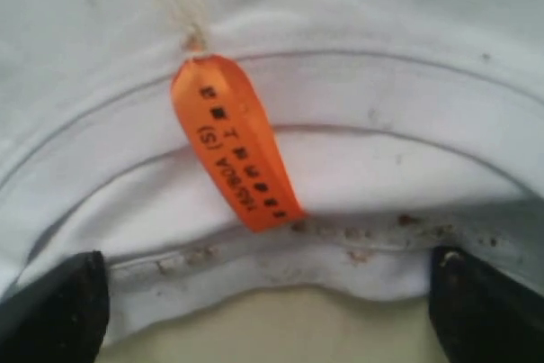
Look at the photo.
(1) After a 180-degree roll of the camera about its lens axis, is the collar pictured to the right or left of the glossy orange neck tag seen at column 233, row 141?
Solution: Left
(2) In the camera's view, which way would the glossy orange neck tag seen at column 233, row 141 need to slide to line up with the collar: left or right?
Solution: Right
